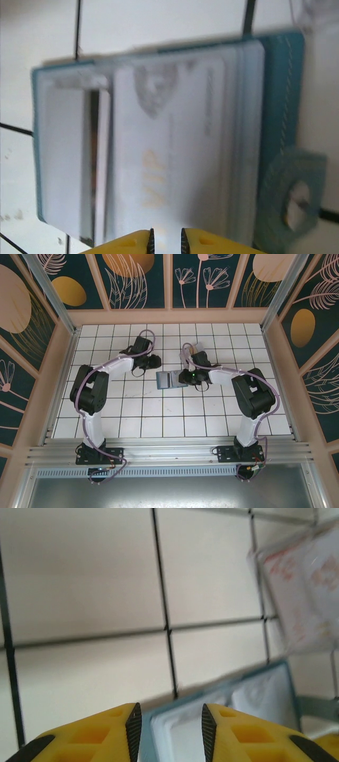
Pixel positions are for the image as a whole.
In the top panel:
To bring the fingertips to the pale silvery credit card located at (x=168, y=140), the gripper must move 1 mm right, 24 mm up and 38 mm forward.
